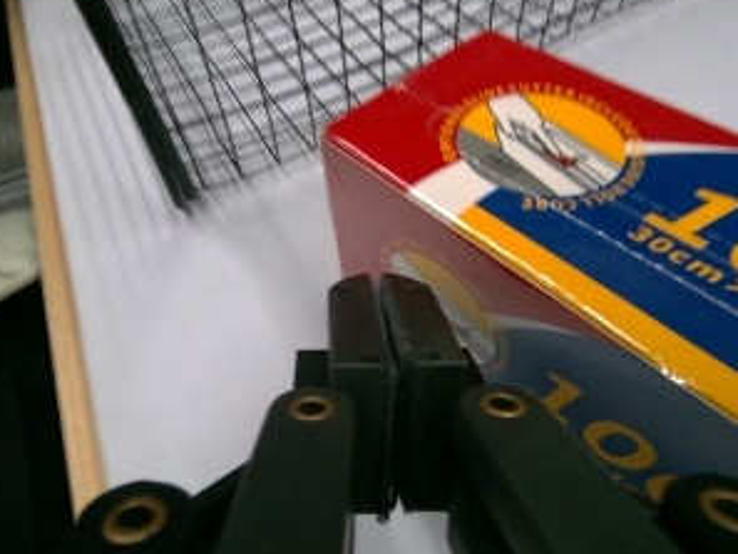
Let me know the depth of the point at [485, 344].
Options: 95 mm | 45 mm | 65 mm
95 mm
Give me the range from the camera to the plastic wrap box seen at [600, 229].
Options: 94 mm | 54 mm
94 mm
How far does the camera sit from the point at [269, 122]?
Options: 92 mm | 63 mm | 135 mm | 196 mm
196 mm
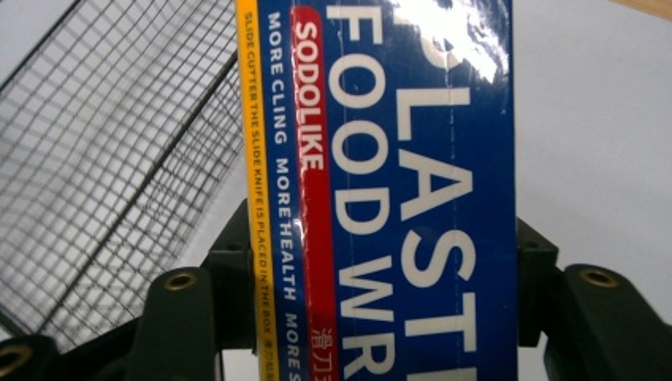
Let me know the depth of the box seen at [397, 183].
Options: 22 mm | 120 mm | 68 mm | 39 mm
68 mm
Give me the range from the camera to the point at [526, 256].
Options: 74 mm | 43 mm | 25 mm
74 mm
How far does the camera sit from the point at [198, 230]?
Options: 411 mm | 270 mm
270 mm
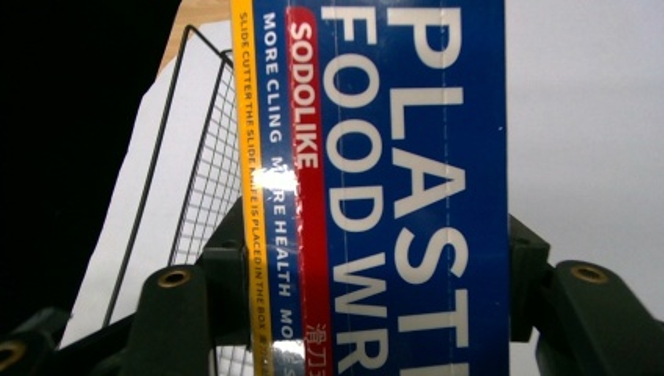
Let me know the depth of the box seen at [407, 157].
Options: 67 mm | 43 mm
67 mm
Give me the range from the camera to the point at [602, 287].
Options: 127 mm | 31 mm | 63 mm
63 mm
How far does the camera sit from the basket seen at [207, 171]?
Options: 240 mm | 383 mm | 611 mm
383 mm
